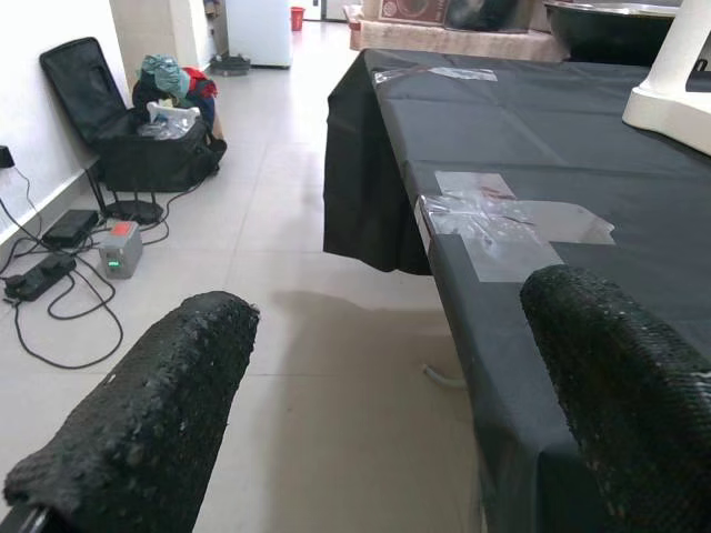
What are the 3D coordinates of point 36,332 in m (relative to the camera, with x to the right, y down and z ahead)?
(-0.815, 0.162, 1.131)

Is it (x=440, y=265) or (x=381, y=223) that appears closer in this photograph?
(x=440, y=265)

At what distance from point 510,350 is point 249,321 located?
130mm

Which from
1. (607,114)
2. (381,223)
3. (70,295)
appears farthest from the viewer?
(70,295)

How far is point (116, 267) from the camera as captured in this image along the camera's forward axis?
1.286m

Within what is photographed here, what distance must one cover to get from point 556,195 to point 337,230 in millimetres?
720

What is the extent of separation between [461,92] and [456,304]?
43.0 centimetres

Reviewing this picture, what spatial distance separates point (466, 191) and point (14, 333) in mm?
1247

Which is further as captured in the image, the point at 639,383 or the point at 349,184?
the point at 349,184

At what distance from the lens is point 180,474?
6.7cm

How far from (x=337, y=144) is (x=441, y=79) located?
1.134 feet

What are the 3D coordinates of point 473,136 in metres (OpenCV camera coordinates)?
(0.107, -0.127, 0.440)

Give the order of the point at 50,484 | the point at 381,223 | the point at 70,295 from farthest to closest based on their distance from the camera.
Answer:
the point at 70,295 > the point at 381,223 > the point at 50,484

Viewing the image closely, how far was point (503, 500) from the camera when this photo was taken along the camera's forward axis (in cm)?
16.3

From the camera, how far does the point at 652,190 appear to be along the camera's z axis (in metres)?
0.363

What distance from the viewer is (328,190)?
990 millimetres

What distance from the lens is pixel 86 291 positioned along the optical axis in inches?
49.89

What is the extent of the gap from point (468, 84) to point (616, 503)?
2.037 ft

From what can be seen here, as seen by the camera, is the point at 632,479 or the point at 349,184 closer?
the point at 632,479

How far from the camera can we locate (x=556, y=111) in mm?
532

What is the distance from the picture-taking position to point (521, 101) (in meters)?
0.560

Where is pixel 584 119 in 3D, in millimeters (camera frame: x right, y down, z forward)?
(250, -167, 514)

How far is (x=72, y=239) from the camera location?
4.613 feet
